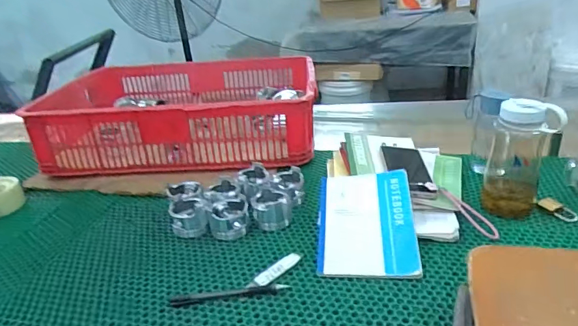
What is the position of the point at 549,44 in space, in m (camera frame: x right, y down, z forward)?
(1.342, -0.613, 2.199)

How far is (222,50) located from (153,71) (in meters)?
1.45

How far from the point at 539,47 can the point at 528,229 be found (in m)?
1.95

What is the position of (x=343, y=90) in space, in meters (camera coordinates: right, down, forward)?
(0.290, -0.384, 2.275)

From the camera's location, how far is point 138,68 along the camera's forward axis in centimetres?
119.1

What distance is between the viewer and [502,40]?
2192 mm

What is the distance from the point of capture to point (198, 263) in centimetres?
62.1

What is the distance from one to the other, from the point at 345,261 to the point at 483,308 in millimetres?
207

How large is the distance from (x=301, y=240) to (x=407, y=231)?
0.16 meters

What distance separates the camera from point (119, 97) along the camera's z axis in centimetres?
113.2

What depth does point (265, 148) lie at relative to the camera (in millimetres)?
852

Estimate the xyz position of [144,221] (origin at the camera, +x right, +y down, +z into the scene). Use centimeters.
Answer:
(-25.0, 10.1, 73.6)

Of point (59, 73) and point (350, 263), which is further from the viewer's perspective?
point (59, 73)

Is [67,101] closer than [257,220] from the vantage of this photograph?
No

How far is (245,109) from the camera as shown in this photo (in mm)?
819

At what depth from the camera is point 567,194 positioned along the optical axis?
27.60 inches

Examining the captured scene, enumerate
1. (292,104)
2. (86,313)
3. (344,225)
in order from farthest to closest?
1. (292,104)
2. (344,225)
3. (86,313)

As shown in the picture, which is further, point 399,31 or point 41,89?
point 399,31

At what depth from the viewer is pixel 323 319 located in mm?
505

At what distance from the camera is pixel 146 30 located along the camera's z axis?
6.768 feet

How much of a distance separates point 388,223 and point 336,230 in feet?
0.25

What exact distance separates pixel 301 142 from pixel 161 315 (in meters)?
0.43

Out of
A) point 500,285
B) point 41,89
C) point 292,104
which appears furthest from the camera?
point 41,89
